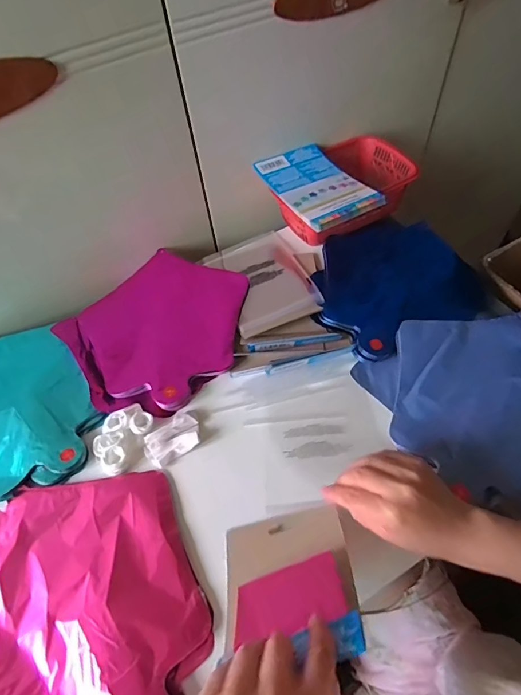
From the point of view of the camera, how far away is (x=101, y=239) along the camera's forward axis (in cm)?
68.2

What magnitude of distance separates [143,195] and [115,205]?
0.051 m

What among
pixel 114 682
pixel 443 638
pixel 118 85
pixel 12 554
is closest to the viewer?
pixel 114 682

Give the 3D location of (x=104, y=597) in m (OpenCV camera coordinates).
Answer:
(-0.145, 0.233, 0.376)

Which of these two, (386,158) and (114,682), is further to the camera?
(386,158)

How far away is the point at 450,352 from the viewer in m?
0.499

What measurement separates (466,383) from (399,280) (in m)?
0.173

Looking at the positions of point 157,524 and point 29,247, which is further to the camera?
point 29,247

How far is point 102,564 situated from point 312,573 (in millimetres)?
208

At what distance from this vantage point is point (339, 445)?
17.73 inches

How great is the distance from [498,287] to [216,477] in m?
0.509

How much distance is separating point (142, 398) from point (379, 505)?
31.1cm

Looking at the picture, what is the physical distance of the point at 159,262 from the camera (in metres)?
0.631

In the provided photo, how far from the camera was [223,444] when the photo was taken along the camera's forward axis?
463 millimetres

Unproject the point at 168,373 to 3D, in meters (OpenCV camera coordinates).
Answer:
(-0.116, 0.033, 0.502)

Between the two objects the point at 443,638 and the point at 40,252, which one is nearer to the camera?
the point at 443,638

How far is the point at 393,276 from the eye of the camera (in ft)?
1.885

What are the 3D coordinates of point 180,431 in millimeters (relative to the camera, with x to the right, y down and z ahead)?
(-92, 97, 464)

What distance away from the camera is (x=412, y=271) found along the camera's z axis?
567 millimetres

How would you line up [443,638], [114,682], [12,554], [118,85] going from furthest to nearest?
[118,85], [443,638], [12,554], [114,682]

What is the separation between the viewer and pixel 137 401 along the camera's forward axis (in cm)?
50.6

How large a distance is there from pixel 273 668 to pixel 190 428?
0.850 feet

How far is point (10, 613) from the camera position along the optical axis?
380 millimetres
